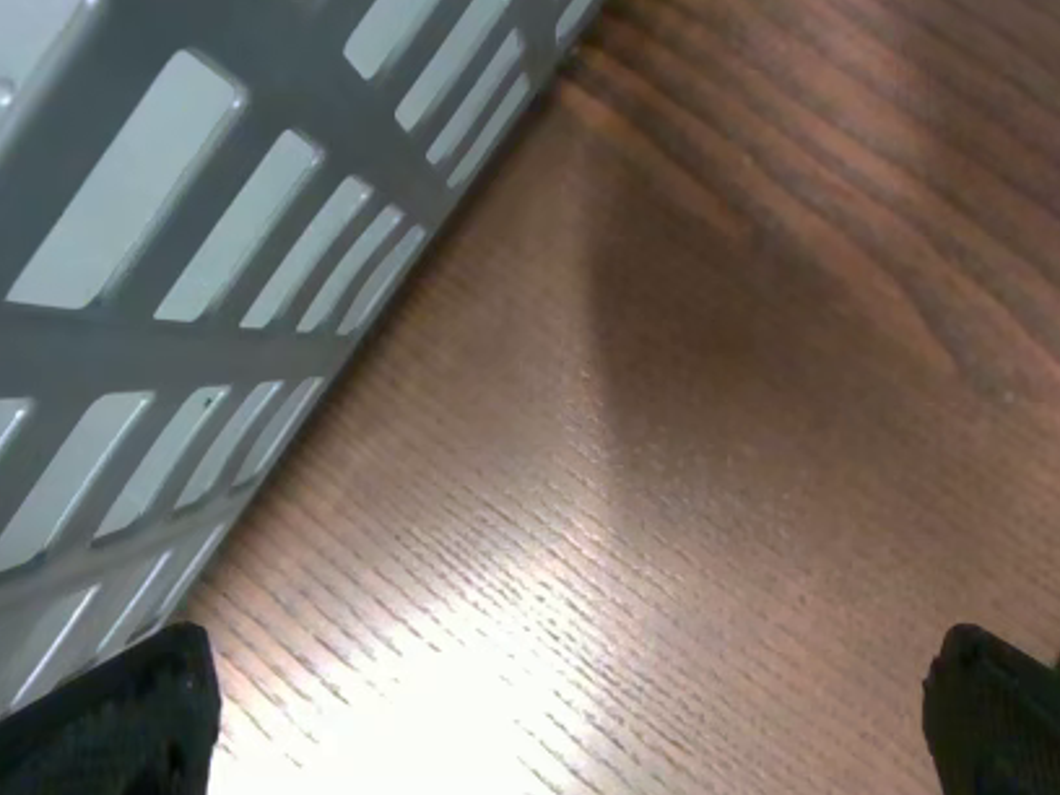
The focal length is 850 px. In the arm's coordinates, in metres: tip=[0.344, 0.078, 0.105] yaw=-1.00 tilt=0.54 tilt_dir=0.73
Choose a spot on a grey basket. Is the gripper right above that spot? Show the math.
Grey basket: at (45, 151)
Spot straight below the gripper: (606, 546)
Error right in the picture: about -0.048 m
Error up in the picture: about 0.053 m
Picture right, in the arm's axes = (cos(yaw), sin(yaw)) = (cos(-1.00), sin(-1.00)) = (0.540, -0.841)
Picture up, in the arm's axes = (-sin(yaw), cos(yaw)) = (0.841, 0.540)
Move = error right * picture right + error up * picture up = -0.048 * (0.540, -0.841) + 0.053 * (0.841, 0.540) = (0.019, 0.069) m
Goal = tip + move = (0.344, 0.078) + (0.019, 0.069) = (0.363, 0.147) m
Distance to move = sqrt(0.019^2 + 0.069^2) = 0.072 m
Lined up (within 0.02 m)? 0.072 >= 0.02, so no
